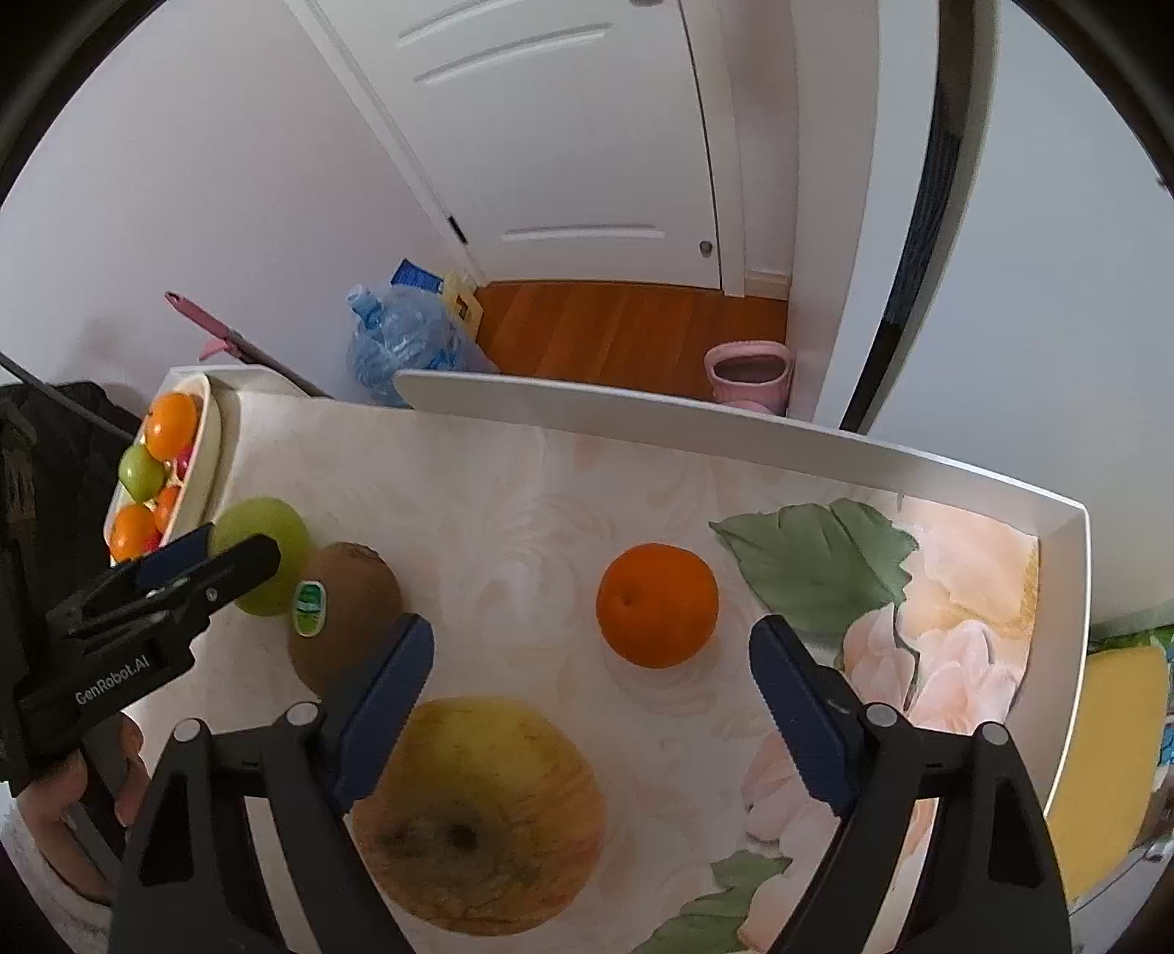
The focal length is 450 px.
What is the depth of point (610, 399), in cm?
13.6
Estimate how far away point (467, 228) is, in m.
1.126
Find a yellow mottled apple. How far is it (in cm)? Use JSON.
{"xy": [478, 815], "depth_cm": 8.1}
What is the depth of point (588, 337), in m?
1.158
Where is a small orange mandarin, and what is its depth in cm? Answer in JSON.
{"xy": [657, 606], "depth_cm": 11.6}
